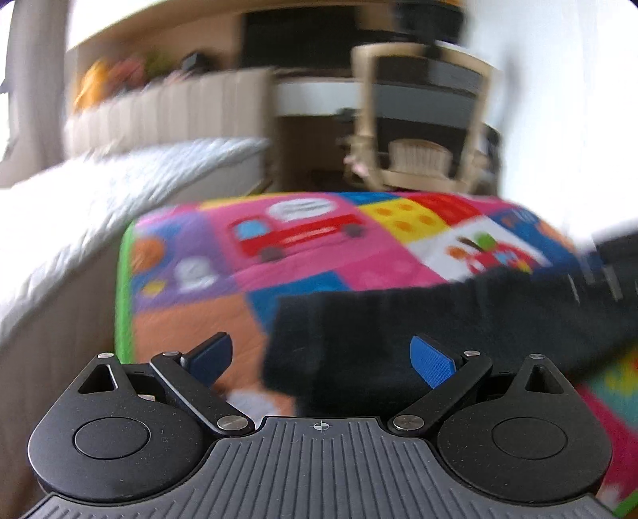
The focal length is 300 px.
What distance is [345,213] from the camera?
1.255 ft

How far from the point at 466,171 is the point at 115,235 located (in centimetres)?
101.0

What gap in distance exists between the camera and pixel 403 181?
947mm

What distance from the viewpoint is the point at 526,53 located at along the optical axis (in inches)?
22.97

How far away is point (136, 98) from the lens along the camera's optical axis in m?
1.127

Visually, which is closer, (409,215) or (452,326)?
(452,326)

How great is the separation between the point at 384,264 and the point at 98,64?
83.52 inches

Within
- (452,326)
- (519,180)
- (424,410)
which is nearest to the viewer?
(424,410)

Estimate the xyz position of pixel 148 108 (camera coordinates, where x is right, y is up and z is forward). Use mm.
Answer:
(-831, 753, 1147)

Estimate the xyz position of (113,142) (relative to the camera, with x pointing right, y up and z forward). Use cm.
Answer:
(-110.0, 64.7, 123.1)

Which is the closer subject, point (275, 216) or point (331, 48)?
point (275, 216)

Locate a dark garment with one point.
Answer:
(418, 331)

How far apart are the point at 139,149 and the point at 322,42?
108.8cm

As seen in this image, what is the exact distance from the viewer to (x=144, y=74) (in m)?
1.308

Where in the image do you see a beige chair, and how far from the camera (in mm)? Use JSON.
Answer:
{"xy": [418, 119], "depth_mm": 896}

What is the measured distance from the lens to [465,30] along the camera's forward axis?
25.43 inches

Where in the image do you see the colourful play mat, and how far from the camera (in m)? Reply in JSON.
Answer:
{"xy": [303, 239], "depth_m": 0.329}

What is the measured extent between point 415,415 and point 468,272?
0.281m

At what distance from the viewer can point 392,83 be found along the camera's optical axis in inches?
32.63

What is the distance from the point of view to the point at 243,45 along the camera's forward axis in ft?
4.230
